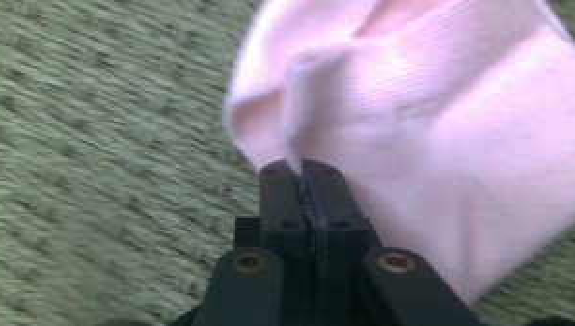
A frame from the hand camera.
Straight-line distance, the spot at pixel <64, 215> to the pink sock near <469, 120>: 0.115 m.
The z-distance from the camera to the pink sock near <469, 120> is 0.090 m.
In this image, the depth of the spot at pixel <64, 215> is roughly 0.125 m.
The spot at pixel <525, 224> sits 0.089 m from the camera.
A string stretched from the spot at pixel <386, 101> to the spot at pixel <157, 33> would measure 0.073 m.
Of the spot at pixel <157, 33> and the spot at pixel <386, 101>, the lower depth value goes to the spot at pixel <386, 101>.
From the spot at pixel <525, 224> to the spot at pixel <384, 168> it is 0.030 m.
